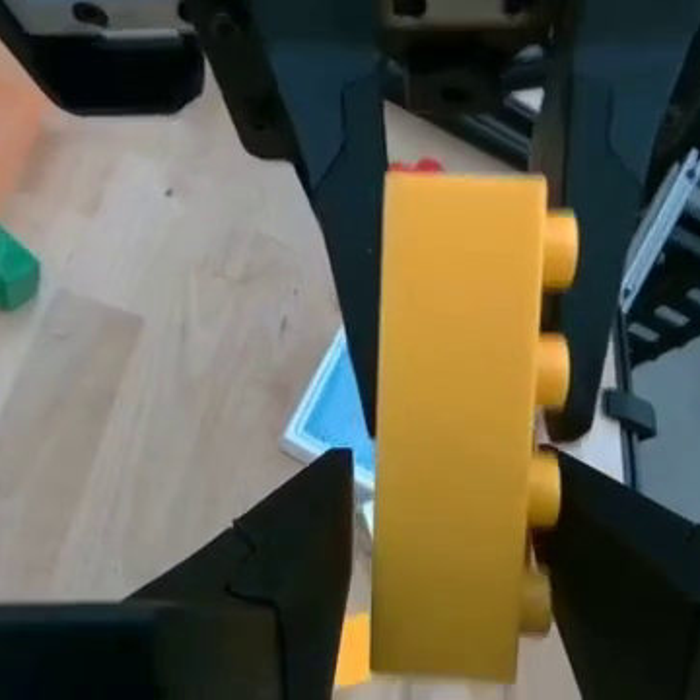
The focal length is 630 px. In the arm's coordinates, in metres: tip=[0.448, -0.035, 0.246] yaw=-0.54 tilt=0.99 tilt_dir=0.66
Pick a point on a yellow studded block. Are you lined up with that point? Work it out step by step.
Yellow studded block: at (481, 251)
Going straight down, the gripper lands at: (434, 466)
Offset right in the image ~ -0.020 m, ignoring height (the point only appears right of the landing spot because of the viewpoint)
Offset up in the image ~ 0.009 m
Image right, in the arm's axes = (cos(yaw), sin(yaw)) = (cos(-0.54), sin(-0.54)) = (0.858, -0.514)
Image up, in the arm's axes = (-sin(yaw), cos(yaw)) = (0.514, 0.858)
Move = offset right * image right + offset up * image up = -0.020 * (0.858, -0.514) + 0.009 * (0.514, 0.858) = (-0.013, 0.018) m
Goal = tip + move = (0.448, -0.035) + (-0.013, 0.018) = (0.435, -0.017) m
Length of the move = sqrt((-0.013)**2 + 0.018**2) = 0.022 m
Lined up (within 0.02 m)? 0.022 >= 0.02, so no
